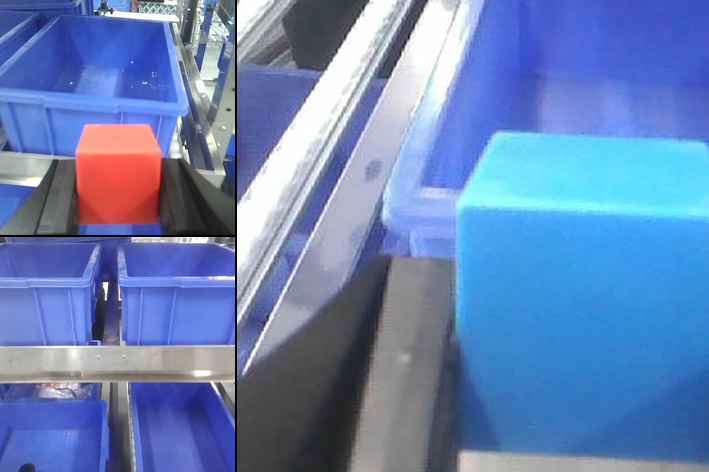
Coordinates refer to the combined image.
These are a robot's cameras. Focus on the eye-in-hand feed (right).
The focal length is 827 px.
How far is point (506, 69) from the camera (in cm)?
77.6
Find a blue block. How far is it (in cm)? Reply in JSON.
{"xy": [595, 288], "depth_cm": 9.9}
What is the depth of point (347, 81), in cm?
87.2
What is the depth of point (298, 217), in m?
0.687
